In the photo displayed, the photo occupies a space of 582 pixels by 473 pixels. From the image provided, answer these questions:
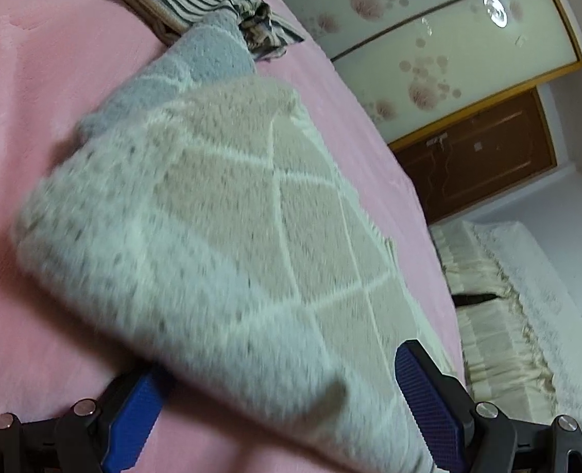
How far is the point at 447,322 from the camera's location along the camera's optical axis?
681 mm

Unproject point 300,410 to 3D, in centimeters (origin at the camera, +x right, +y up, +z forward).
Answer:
(0.4, -6.0, 9.8)

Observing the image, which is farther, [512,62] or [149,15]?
[512,62]

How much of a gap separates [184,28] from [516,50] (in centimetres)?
242.0

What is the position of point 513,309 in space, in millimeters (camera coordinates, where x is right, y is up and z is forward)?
(1075, -329, 1217)

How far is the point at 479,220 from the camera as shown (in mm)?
2716

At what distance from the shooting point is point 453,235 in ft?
6.11

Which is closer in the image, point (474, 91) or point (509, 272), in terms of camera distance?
point (509, 272)

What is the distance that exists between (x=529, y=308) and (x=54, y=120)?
1.73m

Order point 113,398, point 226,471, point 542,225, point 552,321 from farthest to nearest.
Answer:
point 542,225
point 552,321
point 226,471
point 113,398

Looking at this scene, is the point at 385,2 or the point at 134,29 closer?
the point at 134,29

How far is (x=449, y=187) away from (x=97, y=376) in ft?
10.58

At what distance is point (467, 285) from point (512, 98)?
6.776 ft

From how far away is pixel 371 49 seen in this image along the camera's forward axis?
5.856 ft

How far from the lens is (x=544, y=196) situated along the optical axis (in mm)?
2314

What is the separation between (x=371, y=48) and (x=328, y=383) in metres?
2.18

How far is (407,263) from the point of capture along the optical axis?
1.736ft

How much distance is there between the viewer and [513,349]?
1.03 meters

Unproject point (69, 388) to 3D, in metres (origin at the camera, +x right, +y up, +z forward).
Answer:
(-0.058, -0.039, 0.061)

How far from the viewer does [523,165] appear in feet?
8.16

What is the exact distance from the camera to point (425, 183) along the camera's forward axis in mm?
2846

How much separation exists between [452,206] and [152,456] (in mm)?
3316

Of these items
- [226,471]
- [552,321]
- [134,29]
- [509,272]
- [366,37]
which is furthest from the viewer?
[366,37]
